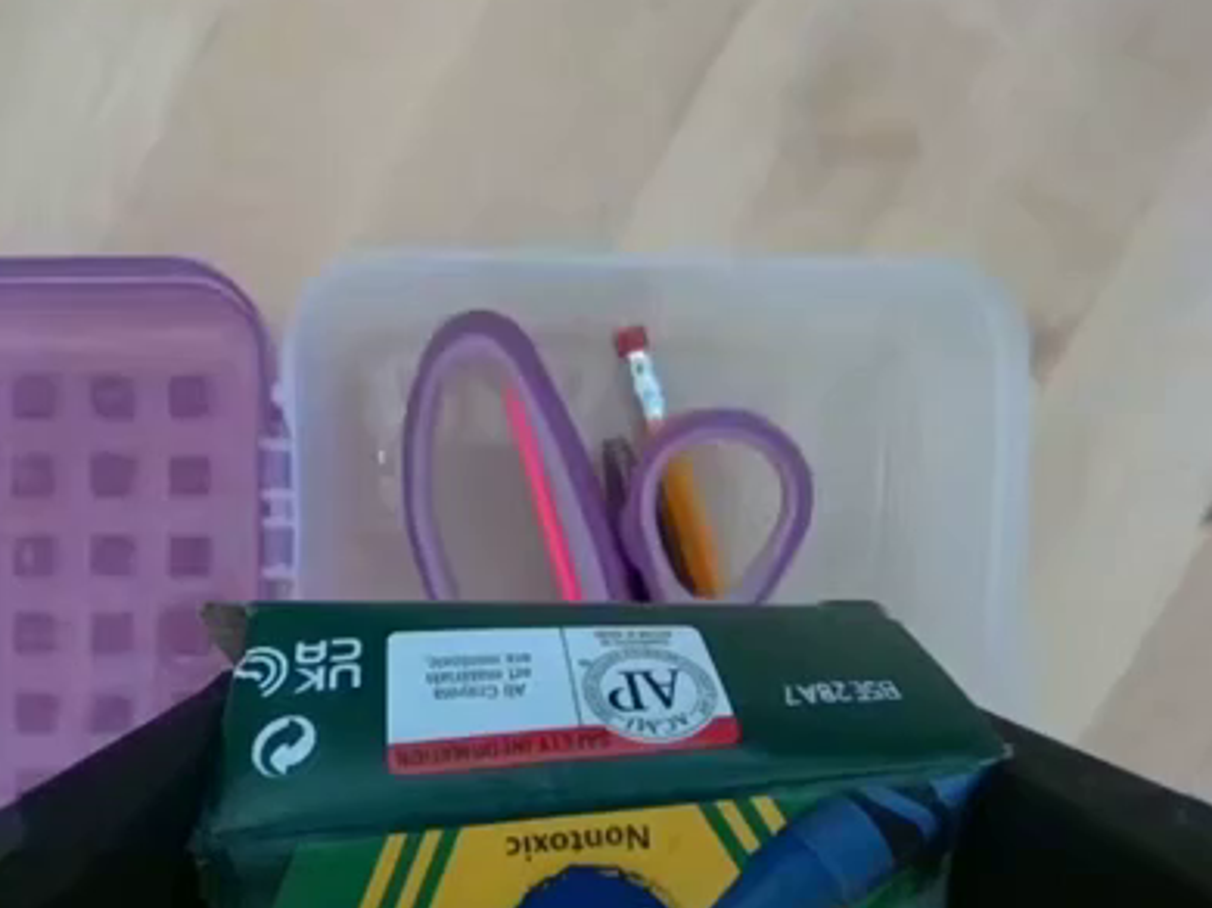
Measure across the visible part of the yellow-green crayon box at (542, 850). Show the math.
Real size ~ 6.1 cm
Opposite edges: (197, 850), (952, 850)
Size in pixels = 952 - 197 = 755 px
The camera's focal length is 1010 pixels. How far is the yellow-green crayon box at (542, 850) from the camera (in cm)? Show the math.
Distance = focal length * real size / size in pixels = 1010 * 6.1 / 755 = 8.2 cm
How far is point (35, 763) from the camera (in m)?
0.218
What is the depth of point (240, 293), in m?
0.212
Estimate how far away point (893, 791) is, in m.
0.081
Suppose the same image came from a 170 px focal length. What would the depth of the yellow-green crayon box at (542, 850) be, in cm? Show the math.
Distance = focal length * real size / size in pixels = 170 * 6.1 / 755 = 1.4 cm
